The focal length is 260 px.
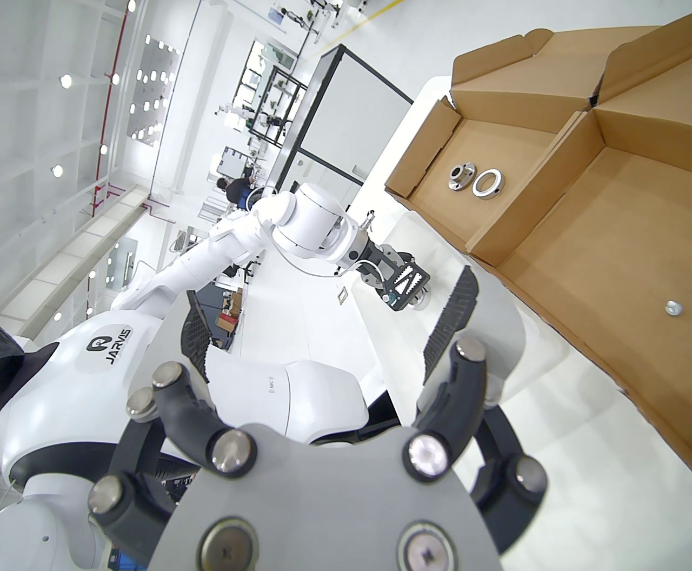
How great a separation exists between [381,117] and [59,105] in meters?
5.427

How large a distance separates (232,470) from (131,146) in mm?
7430

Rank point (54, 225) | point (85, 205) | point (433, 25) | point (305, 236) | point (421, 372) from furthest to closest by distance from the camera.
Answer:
point (85, 205) → point (54, 225) → point (433, 25) → point (421, 372) → point (305, 236)

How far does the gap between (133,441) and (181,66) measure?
276.29 inches

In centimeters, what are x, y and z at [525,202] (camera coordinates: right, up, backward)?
(25.5, 9.8, -32.1)

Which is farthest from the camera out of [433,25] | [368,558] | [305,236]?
[433,25]

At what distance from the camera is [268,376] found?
0.544 m

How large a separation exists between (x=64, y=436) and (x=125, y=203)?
22.135 feet

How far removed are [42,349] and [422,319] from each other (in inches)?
25.95

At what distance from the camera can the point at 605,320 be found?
0.248 metres

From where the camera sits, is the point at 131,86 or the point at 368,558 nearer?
the point at 368,558

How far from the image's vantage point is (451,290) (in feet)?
1.435

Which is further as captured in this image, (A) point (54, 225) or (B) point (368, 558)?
(A) point (54, 225)

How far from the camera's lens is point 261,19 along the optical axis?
15.469 feet

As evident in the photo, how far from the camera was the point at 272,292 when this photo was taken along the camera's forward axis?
411.3 centimetres

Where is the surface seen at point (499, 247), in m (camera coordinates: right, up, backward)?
(0.238, 0.042, -0.353)

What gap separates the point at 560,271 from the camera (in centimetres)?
30.0

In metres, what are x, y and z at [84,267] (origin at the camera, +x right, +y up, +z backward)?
(-4.358, 0.173, -4.515)

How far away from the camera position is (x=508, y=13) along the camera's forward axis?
1477mm

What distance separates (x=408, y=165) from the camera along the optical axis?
58.2 centimetres

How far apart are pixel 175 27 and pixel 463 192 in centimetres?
690.0

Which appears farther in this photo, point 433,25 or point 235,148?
point 235,148

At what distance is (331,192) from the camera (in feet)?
3.593
